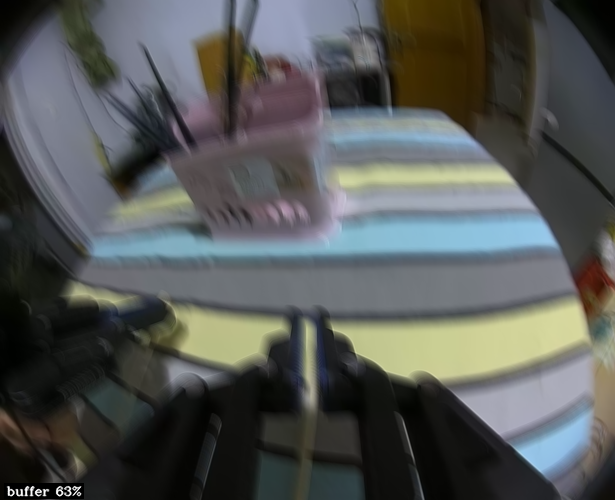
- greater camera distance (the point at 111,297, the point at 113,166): The point at 113,166
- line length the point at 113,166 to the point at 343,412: 1.584 metres
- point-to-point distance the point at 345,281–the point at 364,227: 0.062 metres
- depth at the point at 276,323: 0.178 metres
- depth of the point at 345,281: 0.187 metres
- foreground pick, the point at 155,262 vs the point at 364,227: The point at 364,227
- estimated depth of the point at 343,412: 0.066 metres
